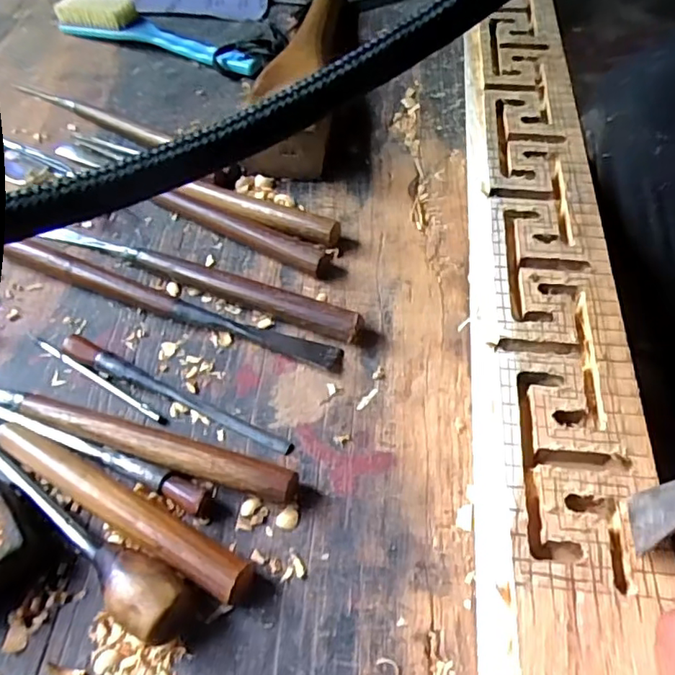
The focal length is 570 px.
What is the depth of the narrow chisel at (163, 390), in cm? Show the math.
Opposite edges: (64, 340), (289, 454)
Real size ≈ 14.3 cm
Size in the image = √((289 - 64)² + (454 - 340)²) = 252 px
Depth = focal length × real size / size in the image = 570 × 14.3 / 252 = 32.3 cm
